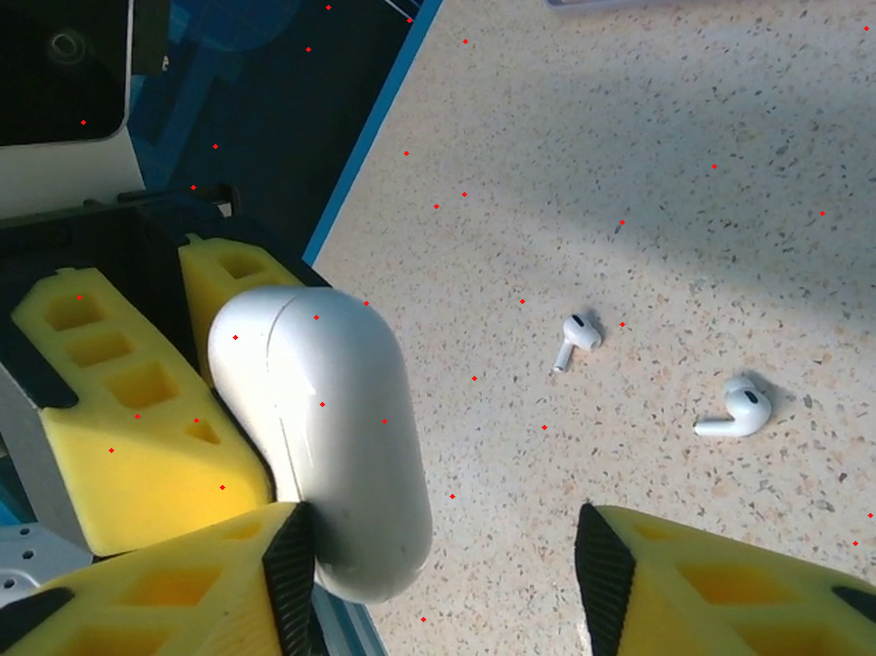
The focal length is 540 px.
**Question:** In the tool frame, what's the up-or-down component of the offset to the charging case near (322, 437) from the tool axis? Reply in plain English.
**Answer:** In end-effector coordinates, the vertical delta from the gripper's pointing axis to the charging case near (322, 437) is 0.9 inches up.

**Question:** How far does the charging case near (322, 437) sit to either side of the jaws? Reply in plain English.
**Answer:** The sideways correction needed to align the end effector with the charging case near (322, 437) is 0.8 inches left.

